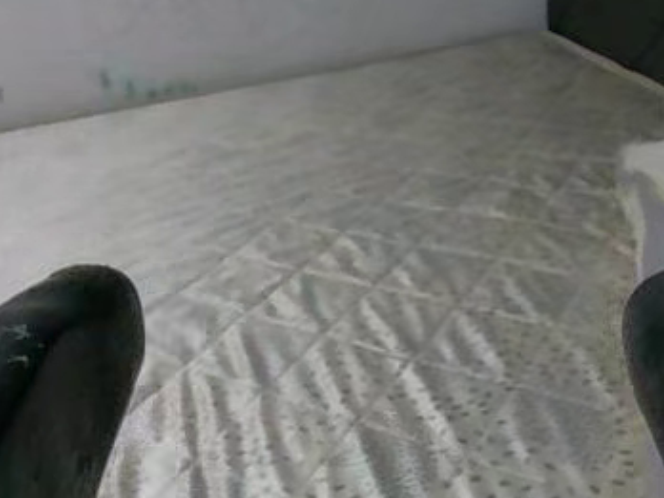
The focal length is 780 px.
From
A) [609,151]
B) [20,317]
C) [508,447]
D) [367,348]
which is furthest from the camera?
[609,151]

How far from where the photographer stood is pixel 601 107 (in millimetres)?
1132

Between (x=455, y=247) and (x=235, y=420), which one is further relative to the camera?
(x=455, y=247)

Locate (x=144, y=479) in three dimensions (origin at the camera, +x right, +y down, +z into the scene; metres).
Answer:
(-0.148, 0.182, 0.612)

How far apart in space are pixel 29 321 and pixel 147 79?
1354 mm

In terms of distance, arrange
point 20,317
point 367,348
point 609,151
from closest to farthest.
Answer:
1. point 20,317
2. point 367,348
3. point 609,151

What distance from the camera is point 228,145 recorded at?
3.813ft

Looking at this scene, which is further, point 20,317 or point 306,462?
point 306,462

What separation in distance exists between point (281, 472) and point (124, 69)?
37.21 inches

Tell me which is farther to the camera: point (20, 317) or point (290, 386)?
point (290, 386)

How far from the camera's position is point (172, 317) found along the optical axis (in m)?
0.80

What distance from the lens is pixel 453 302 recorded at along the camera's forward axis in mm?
768

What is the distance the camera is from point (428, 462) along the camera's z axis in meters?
0.59

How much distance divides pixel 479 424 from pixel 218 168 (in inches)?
23.86

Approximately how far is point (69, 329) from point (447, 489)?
20.88 inches

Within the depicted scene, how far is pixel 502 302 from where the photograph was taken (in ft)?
2.49

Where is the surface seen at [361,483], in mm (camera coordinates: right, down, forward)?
(22, 176, 582)

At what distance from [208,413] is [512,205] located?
1.476 ft

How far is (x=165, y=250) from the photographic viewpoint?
0.92 m

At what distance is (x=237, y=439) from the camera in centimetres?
63.7

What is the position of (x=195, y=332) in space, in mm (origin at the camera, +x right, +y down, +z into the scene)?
(-135, 83, 770)

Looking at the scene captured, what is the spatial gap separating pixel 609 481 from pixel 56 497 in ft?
1.81

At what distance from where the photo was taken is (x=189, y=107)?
1.32m
